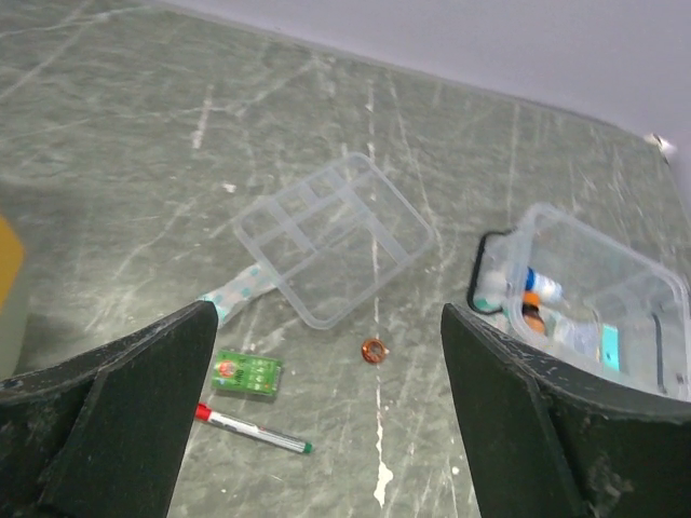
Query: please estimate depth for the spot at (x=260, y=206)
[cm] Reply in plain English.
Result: The depth of the spot at (x=260, y=206) is 49.2cm.
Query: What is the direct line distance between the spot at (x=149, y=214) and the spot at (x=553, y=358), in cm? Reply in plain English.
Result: The 3D distance between the spot at (x=149, y=214) and the spot at (x=553, y=358) comes to 44.6cm.
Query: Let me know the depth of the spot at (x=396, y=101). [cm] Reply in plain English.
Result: Relative to the camera, the spot at (x=396, y=101) sits at a depth of 63.8cm.
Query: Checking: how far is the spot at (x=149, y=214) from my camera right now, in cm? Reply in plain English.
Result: The distance between the lens and the spot at (x=149, y=214) is 45.2cm.
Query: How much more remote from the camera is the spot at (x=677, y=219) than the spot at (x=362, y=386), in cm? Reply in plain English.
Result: The depth of the spot at (x=677, y=219) exceeds that of the spot at (x=362, y=386) by 28.9cm.
